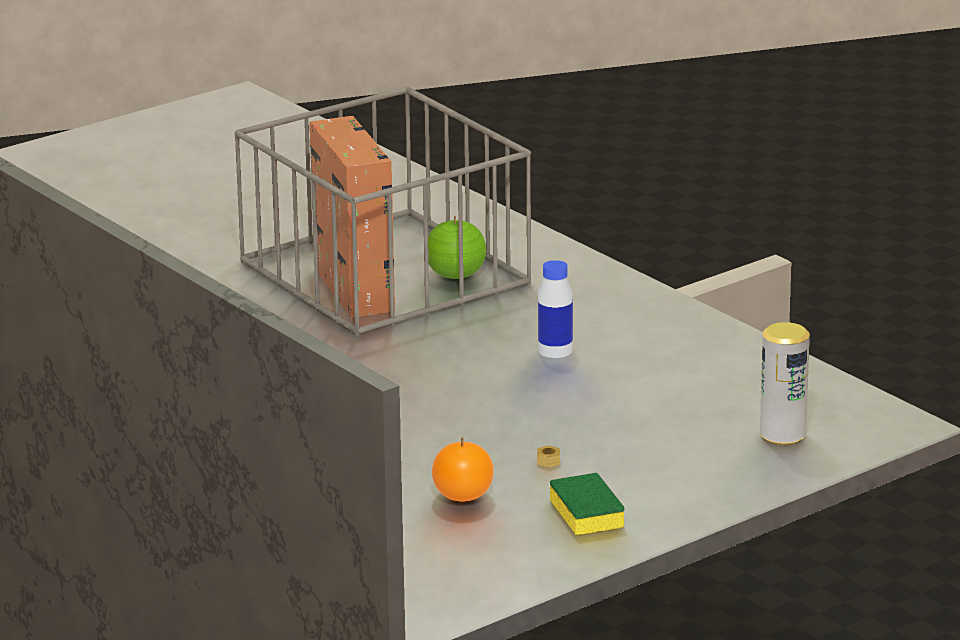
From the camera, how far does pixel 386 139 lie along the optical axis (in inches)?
269.15

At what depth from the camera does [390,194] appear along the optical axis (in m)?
3.958

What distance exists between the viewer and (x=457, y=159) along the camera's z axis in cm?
673.2

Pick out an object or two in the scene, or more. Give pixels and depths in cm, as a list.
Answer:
- nut (548, 456): 367.8 cm
- can (784, 383): 369.0 cm

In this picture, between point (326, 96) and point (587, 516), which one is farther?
point (326, 96)

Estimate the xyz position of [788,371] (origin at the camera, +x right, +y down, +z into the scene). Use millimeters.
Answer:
(349, 58, 3683)

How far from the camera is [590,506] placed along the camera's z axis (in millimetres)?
3543

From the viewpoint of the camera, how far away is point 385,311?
4.062 m

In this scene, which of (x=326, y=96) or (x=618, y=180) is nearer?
(x=618, y=180)

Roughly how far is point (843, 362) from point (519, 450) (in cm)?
220.4

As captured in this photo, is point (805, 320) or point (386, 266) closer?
point (386, 266)

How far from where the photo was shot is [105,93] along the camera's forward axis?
6.898 m

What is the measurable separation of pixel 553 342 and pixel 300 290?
0.366 meters

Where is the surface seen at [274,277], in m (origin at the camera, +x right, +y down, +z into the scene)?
(-0.262, -0.054, 4.146)

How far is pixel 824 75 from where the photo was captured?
23.462 feet

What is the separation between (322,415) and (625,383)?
70.0cm

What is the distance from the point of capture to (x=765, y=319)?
5.516m

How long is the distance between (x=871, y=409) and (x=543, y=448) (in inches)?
15.90
